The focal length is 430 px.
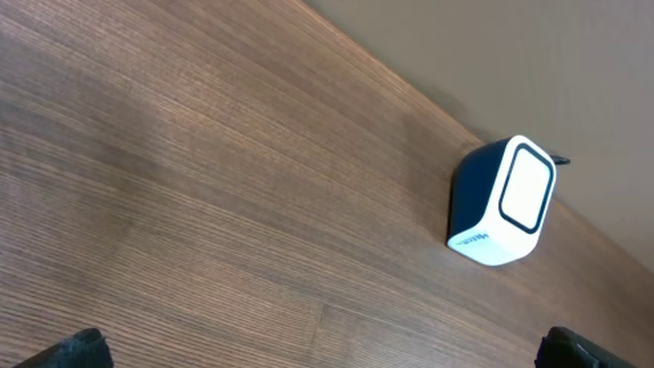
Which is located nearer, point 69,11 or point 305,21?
point 69,11

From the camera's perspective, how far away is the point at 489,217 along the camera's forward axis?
16.80 inches

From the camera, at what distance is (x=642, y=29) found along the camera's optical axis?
0.40 meters

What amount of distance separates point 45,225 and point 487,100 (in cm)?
46.4

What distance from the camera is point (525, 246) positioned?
0.45 meters

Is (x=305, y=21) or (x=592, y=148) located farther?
(x=592, y=148)

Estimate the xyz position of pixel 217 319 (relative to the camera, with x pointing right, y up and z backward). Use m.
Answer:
(-0.078, -0.096, -0.303)

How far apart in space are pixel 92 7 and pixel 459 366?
451 mm

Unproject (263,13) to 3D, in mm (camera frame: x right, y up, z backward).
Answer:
(-60, 161, -414)

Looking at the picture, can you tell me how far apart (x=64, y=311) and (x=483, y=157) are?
40.1 cm

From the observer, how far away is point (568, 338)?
0.09m

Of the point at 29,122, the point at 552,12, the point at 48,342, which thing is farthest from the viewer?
the point at 552,12

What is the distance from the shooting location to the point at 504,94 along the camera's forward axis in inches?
19.95

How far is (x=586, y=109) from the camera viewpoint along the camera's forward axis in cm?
49.8

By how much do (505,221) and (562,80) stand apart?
0.570 ft

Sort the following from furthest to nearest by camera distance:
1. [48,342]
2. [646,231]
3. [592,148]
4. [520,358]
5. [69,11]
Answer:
[646,231], [592,148], [520,358], [69,11], [48,342]

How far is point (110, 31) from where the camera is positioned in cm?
32.1

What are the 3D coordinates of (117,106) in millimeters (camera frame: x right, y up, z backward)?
(-149, 55, -307)

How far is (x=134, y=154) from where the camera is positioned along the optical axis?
304 millimetres

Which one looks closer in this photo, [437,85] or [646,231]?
[437,85]

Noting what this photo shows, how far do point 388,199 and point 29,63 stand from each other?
0.32m

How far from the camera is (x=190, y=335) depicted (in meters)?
0.29
